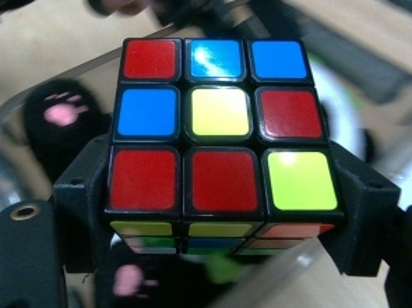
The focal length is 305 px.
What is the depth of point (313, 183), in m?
0.07
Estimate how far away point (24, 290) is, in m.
0.05
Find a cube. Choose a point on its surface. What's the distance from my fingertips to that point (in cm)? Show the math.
Where the fingertips would meet: pixel (203, 157), depth ≈ 11.2 cm
Cube: pixel (220, 120), depth ≈ 7.8 cm
Forward = object depth - fingertip depth = 7.8 - 11.2 = -3.4 cm
Right of the fingertips ≈ 0.1 cm
Down from the fingertips ≈ -1.2 cm
Distance = √(forward² + right² + down²) = √((-3.4)² + 0.1² + (-1.2)²) = 3.6 cm
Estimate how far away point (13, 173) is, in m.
0.16
